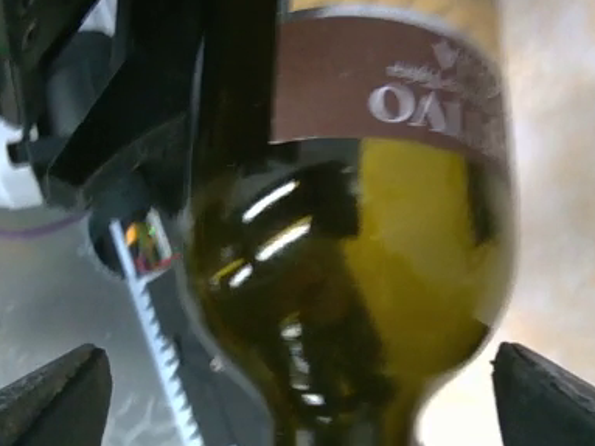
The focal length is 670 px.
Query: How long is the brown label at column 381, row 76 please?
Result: I'd say 47mm.
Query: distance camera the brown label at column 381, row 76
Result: About 125mm.
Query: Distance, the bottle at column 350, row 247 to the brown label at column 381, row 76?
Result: ~33mm
